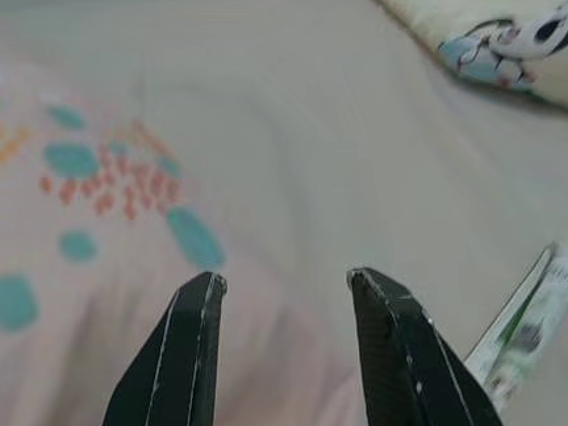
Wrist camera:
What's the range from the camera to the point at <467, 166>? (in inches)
Estimated at 19.3 in.

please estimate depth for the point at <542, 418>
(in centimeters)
That's 31.4 cm.

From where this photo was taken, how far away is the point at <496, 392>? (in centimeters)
About 31.9 cm from the camera.

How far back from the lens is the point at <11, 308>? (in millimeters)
Approximately 198 mm.

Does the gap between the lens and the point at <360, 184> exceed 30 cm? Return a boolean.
true

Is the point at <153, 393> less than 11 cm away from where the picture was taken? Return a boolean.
true

